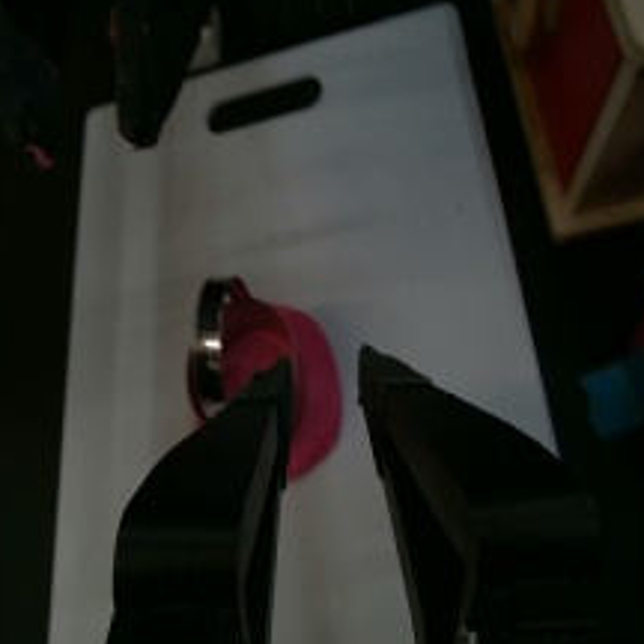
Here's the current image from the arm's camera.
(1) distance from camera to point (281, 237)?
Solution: 28.6 centimeters
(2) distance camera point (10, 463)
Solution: 27.7 centimeters
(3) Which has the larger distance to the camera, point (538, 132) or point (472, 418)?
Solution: Point (538, 132)
